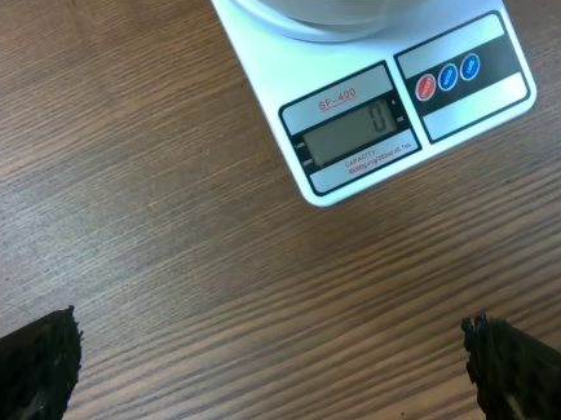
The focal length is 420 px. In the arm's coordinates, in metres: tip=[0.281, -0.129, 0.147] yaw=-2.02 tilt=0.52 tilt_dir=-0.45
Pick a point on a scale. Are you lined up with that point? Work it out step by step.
Scale: at (379, 92)
Spot straight below the gripper: (282, 261)
Gap right in the picture ≈ 0.054 m
Gap up in the picture ≈ 0.097 m
Picture right, in the arm's axes = (cos(yaw), sin(yaw)) = (cos(-2.02), sin(-2.02)) = (-0.434, -0.901)
Picture up, in the arm's axes = (-sin(yaw), cos(yaw)) = (0.901, -0.434)
Move = gap right * picture right + gap up * picture up = 0.054 * (-0.434, -0.901) + 0.097 * (0.901, -0.434) = (0.064, -0.091) m
Goal = tip + move = (0.281, -0.129) + (0.064, -0.091) = (0.345, -0.220) m
Length of the move = sqrt(0.064^2 + (-0.091)^2) = 0.111 m
Lined up (within 0.02 m)? 0.111 >= 0.02, so no
